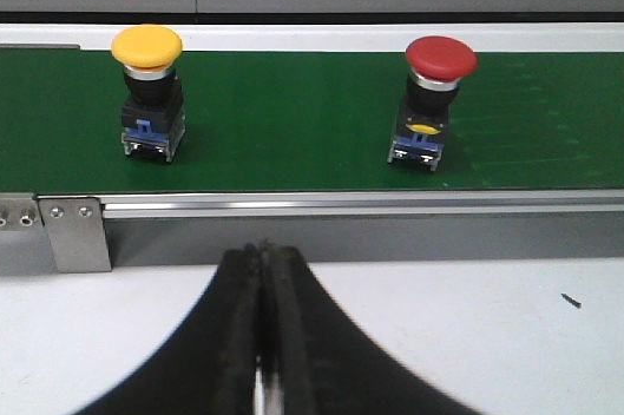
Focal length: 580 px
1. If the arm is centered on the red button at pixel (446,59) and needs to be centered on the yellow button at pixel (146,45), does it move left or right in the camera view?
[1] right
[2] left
2
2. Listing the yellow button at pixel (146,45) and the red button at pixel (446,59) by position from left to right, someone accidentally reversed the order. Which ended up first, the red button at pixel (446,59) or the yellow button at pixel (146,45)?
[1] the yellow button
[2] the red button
2
